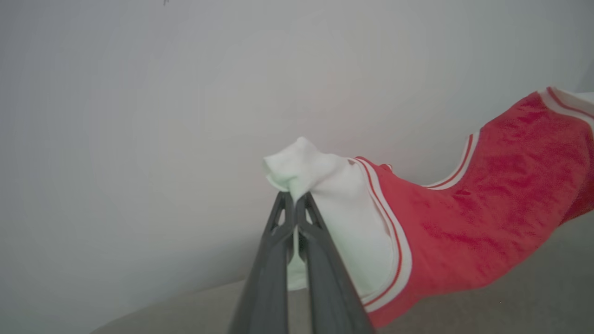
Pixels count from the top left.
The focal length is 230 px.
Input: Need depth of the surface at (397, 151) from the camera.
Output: 39.3 cm
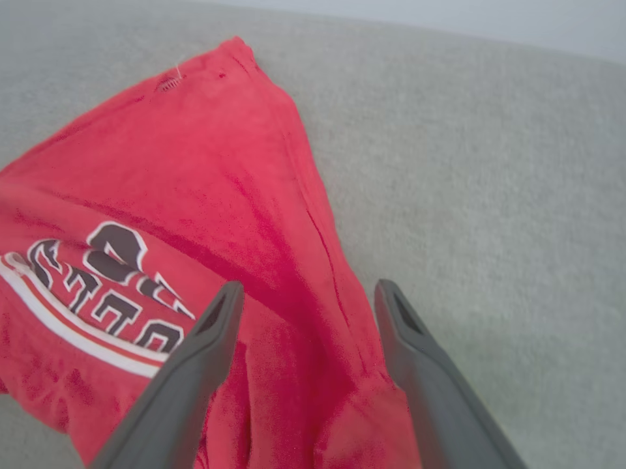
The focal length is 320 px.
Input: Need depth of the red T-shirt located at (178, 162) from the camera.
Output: 22.1 cm
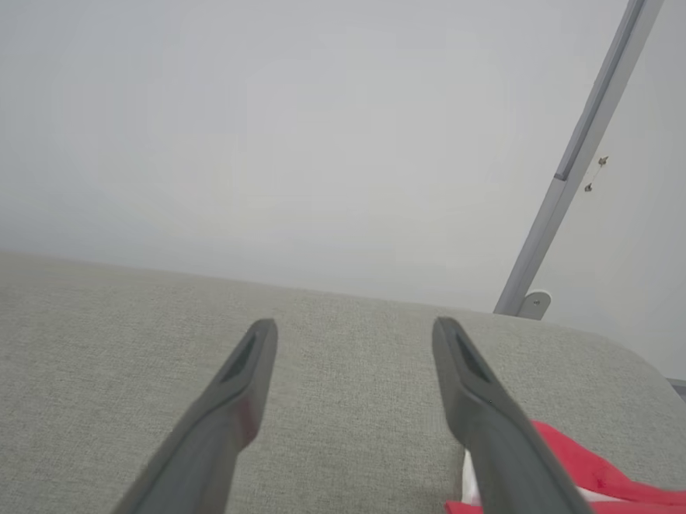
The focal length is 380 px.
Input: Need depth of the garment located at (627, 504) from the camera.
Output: 18.2 cm
